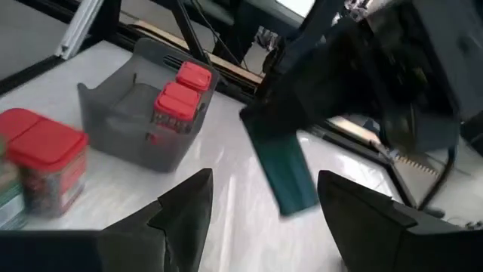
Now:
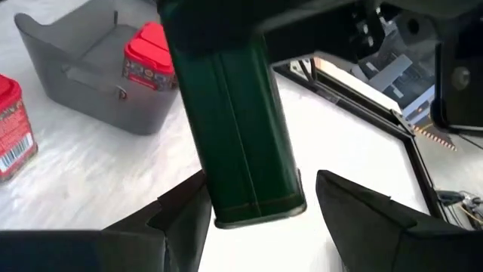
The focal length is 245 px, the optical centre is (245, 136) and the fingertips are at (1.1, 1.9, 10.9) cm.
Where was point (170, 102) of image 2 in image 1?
[189, 142]
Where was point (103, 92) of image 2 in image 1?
[135, 136]
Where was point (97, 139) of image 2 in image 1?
[129, 177]
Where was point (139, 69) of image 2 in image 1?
[165, 118]
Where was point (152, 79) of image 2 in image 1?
[175, 125]
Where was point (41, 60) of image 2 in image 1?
[90, 116]
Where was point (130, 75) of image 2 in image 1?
[157, 123]
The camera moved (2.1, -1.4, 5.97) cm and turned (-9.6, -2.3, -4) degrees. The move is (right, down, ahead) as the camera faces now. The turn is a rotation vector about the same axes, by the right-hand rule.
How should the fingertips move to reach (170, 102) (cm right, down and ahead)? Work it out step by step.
Same point in image 1: (189, 142)
Lens distortion: small
Corrected for the turn = (189, 142) rotated by (9.6, 2.3, 4) degrees = (200, 97)
Parallax in x = 200 - 170 = 30 px
Pixels from centre = 200 - 245 = -45 px
Depth = (focal length * move right - pixels from centre * move ahead) / parallax = (245 * 2.1 - (-45) * 5.97) / 30 = (514.5 - (-268.65)) / 30 = 783.15 / 30 = 26.1 cm
Right of the camera = (x - centre x) * depth / focal length = (170 - 245) * 26.1 / 245 = -8.0 cm
Down from the camera = (y - centre y) * depth / focal length = (102 - 136) * 26.1 / 245 = -3.6 cm
From the fingertips = (right, down, depth) - fingertips = (-8.0, -3.6, 26.1) - (1.1, 1.9, 10.9) = (-9.1, -5.5, 15.2) cm
Between the fingers? no
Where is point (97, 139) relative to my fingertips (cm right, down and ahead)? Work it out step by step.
Same point in image 1: (129, 177)
Lens distortion: small
Corrected for the turn = (129, 177) rotated by (9.6, 2.3, 4) degrees = (141, 128)
Parallax in x = 141 - 97 = 44 px
Pixels from centre = 141 - 245 = -104 px
Depth = (focal length * move right - pixels from centre * move ahead) / parallax = (245 * 2.1 - (-104) * 5.97) / 44 = (514.5 - (-620.88)) / 44 = 1135.38 / 44 = 25.8 cm
Right of the camera = (x - centre x) * depth / focal length = (97 - 245) * 25.8 / 245 = -15.6 cm
Down from the camera = (y - centre y) * depth / focal length = (139 - 136) * 25.8 / 245 = 0.3 cm
From the fingertips = (right, down, depth) - fingertips = (-15.6, 0.3, 25.8) - (1.1, 1.9, 10.9) = (-16.7, -1.6, 14.9) cm
Between the fingers? no
